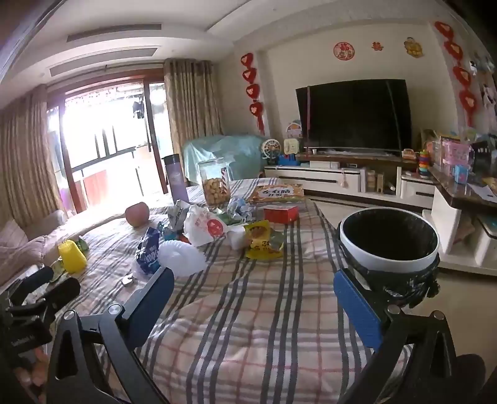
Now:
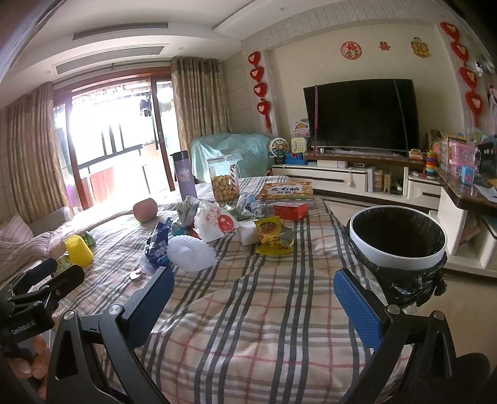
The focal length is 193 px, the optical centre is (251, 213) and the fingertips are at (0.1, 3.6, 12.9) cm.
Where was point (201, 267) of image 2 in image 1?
[192, 272]
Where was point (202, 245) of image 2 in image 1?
[192, 250]
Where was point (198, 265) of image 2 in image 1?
[188, 270]
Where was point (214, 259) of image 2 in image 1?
[205, 264]
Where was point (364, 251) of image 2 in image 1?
[354, 254]
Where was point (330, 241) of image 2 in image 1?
[320, 245]
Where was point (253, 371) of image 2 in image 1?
[243, 375]
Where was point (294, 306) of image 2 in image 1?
[283, 311]
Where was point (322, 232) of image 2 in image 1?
[312, 235]
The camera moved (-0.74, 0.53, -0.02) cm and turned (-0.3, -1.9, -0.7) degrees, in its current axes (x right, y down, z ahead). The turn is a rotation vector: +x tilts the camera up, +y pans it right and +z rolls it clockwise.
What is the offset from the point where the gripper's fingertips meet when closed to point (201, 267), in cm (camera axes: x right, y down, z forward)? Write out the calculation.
Same point in image 1: (192, 272)
Lens distortion: small
With the camera's turn undone = (192, 272) rotated by (0.3, 1.9, 0.7) degrees = (198, 270)
Shift in x = 198 − 201 = -3 px, too small to triangulate
Depth ≈ 31.2 cm
Right of the camera ≈ -8.5 cm
Down from the camera ≈ 9.2 cm
Offset = (right, down, depth) − fingertips = (-8.5, 9.2, 31.2) − (0.1, 3.6, 12.9) = (-8.6, 5.6, 18.3) cm
If I closed now, would that point be between the fingertips? no
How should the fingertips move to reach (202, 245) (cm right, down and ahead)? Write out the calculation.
Same point in image 1: (192, 250)
Lens distortion: small
With the camera's turn undone = (192, 250) rotated by (0.3, 1.9, 0.7) degrees = (199, 248)
Shift in x = 199 − 202 = -3 px, too small to triangulate
Depth ≈ 31.8 cm
Right of the camera ≈ -8.4 cm
Down from the camera ≈ 5.4 cm
Offset = (right, down, depth) − fingertips = (-8.4, 5.4, 31.8) − (0.1, 3.6, 12.9) = (-8.5, 1.8, 18.9) cm
If I closed now, would that point be between the fingertips? no
